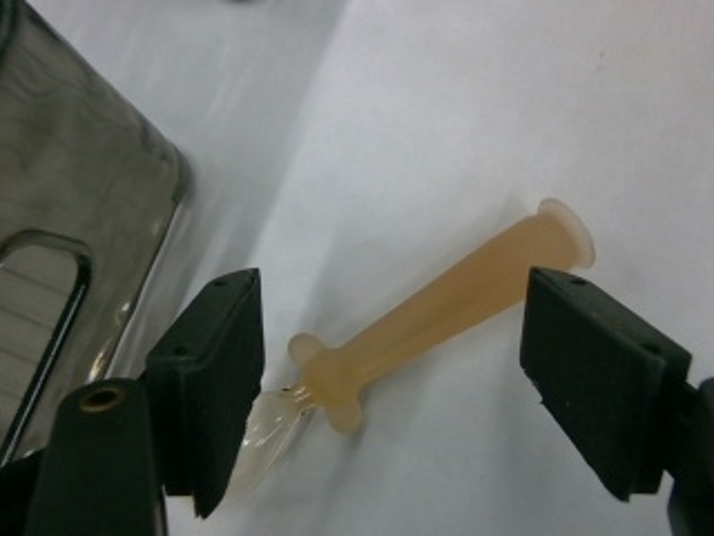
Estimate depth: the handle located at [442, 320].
124 millimeters
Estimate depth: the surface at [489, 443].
131 millimeters
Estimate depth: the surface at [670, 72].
139 millimeters
